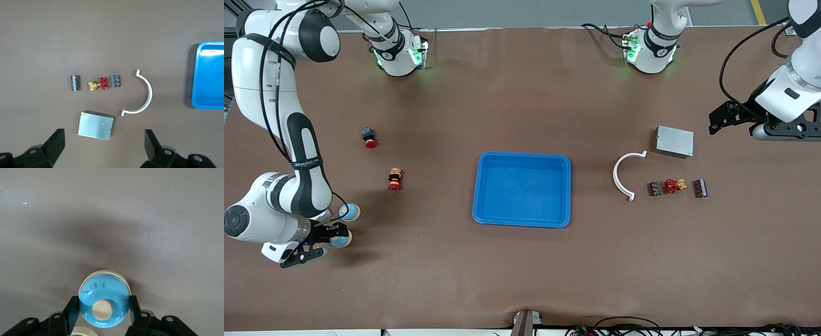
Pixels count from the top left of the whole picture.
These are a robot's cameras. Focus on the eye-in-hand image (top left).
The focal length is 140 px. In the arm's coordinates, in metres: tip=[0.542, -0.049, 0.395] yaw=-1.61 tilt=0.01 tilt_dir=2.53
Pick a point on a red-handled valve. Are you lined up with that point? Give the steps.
Red-handled valve: at (98, 84)
Spot straight below the gripper: (111, 91)
Gap right in the image ≈ -0.051 m
Gap up in the image ≈ 0.031 m
Image right, in the arm's axes = (cos(yaw), sin(yaw)) = (cos(-1.61), sin(-1.61)) = (-0.039, -0.999)
Image up, in the arm's axes = (-sin(yaw), cos(yaw)) = (0.999, -0.039)
Move = gap right × image right + gap up × image up = -0.051 × (-0.039, -0.999) + 0.031 × (0.999, -0.039) = (0.033, 0.050) m
Goal = tip + move = (0.542, -0.049) + (0.033, 0.050) = (0.575, 0.001) m
Distance to move = √(0.033² + 0.050²) = 0.060 m
Lined up (within 0.02 m)? 0.060 ≥ 0.02, so no
